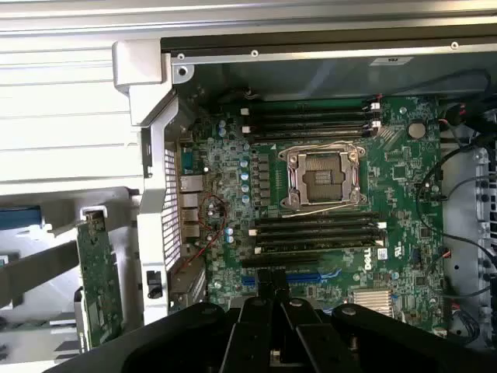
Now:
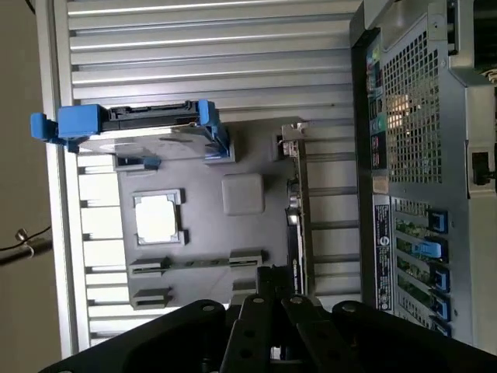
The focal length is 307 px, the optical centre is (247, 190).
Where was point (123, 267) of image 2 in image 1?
out of view
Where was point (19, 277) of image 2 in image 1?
out of view
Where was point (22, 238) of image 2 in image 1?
out of view
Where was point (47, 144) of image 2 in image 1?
out of view
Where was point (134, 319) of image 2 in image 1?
out of view
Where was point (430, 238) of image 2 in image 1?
hidden
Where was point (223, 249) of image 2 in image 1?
[53, 310]
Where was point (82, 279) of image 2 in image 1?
out of view
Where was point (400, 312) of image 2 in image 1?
hidden
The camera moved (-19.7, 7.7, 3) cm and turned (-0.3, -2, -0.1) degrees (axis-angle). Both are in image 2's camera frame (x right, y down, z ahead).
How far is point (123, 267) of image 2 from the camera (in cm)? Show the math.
Match in image 1: out of view, so can't triangulate
Depth by eye ≈ 36.0 cm
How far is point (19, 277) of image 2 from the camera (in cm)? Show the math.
Match in image 1: out of view, so can't triangulate
Depth by eye ≈ 101.7 cm
